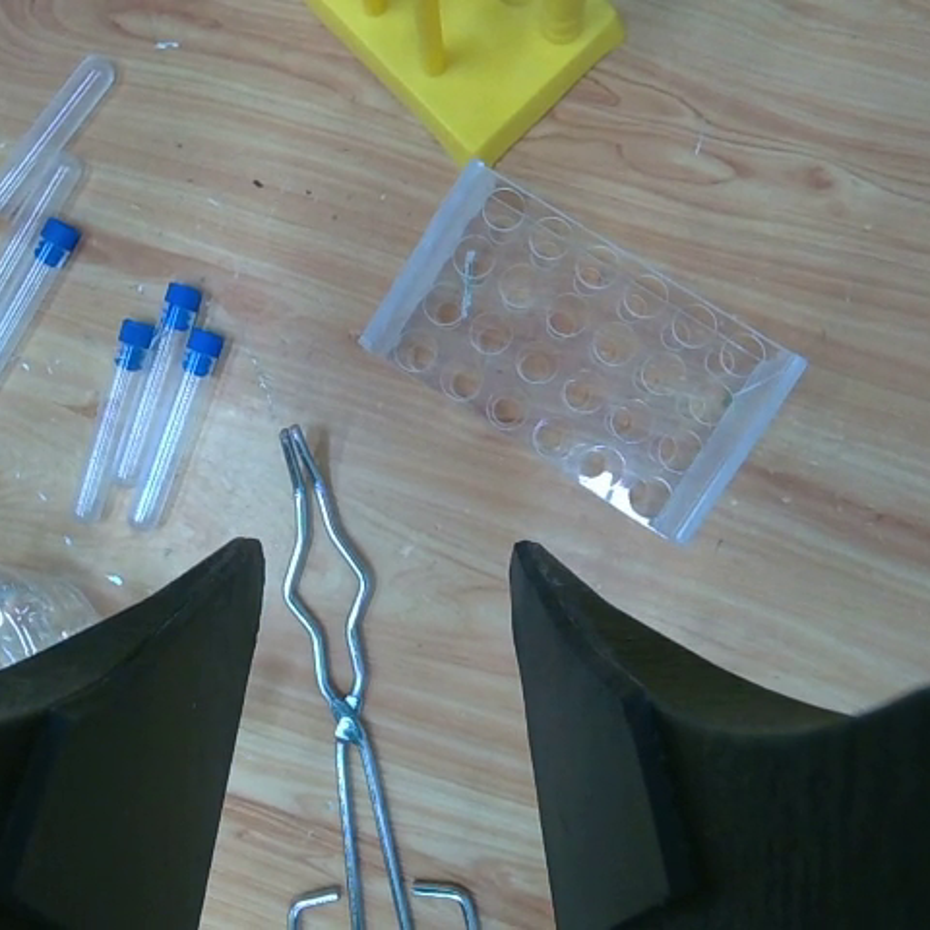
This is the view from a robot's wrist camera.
**Which side of the fingers is the yellow holed tube rack at (481, 68) on, and how far over?
Options: left 3.0 cm | right 3.0 cm**
right 3.0 cm

**If I'm looking through this camera, how far away is the yellow holed tube rack at (481, 68)?
Options: 27.6 cm | 44.0 cm | 17.3 cm**
27.6 cm

